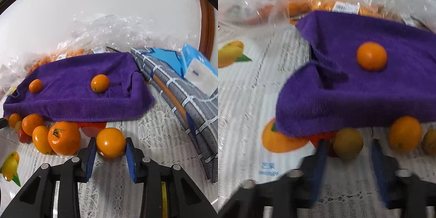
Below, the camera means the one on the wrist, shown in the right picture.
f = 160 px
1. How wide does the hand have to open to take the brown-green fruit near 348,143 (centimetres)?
2.5 cm
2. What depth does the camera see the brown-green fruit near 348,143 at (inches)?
4.7 in
